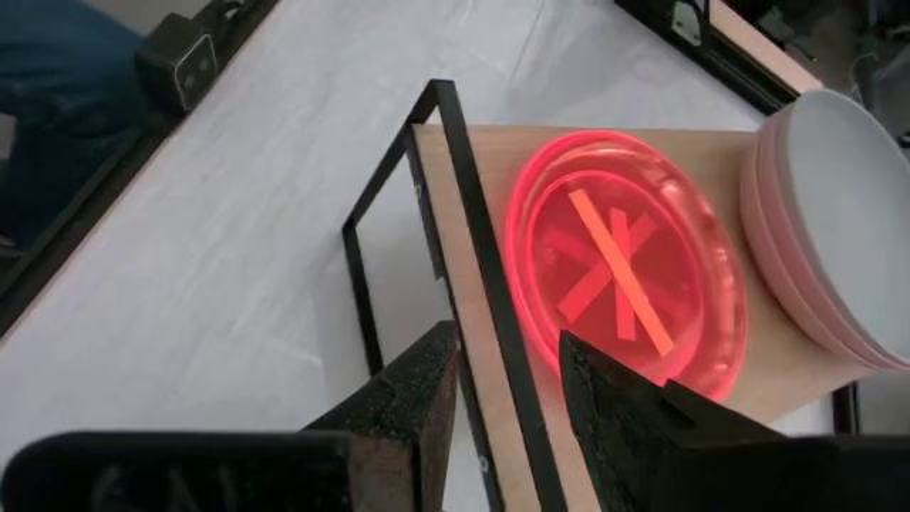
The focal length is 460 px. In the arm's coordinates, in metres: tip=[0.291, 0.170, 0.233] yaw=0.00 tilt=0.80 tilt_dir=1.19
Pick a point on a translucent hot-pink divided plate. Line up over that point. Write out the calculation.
Translucent hot-pink divided plate: pixel (626, 263)
Going straight down, the gripper lands at: (350, 401)
Offset right in the picture ≈ 0.120 m
Offset up in the picture ≈ 0.065 m
Picture right, in the arm's axes = (cos(yaw), sin(yaw)) = (cos(0.00), sin(0.00)) = (1.000, 0.000)
Picture up, in the arm's axes = (-sin(yaw), cos(yaw)) = (0.000, 1.000)
Move = offset right · picture right + offset up · picture up = 0.120 · (1.000, 0.000) + 0.065 · (0.000, 1.000) = (0.120, 0.065) m
Goal = tip + move = (0.291, 0.170) + (0.120, 0.065) = (0.411, 0.235) m
Length of the move = √(0.120² + 0.065²) = 0.136 m
Lined up before the move (within 0.02 m)? 0.136 ≥ 0.02, so no
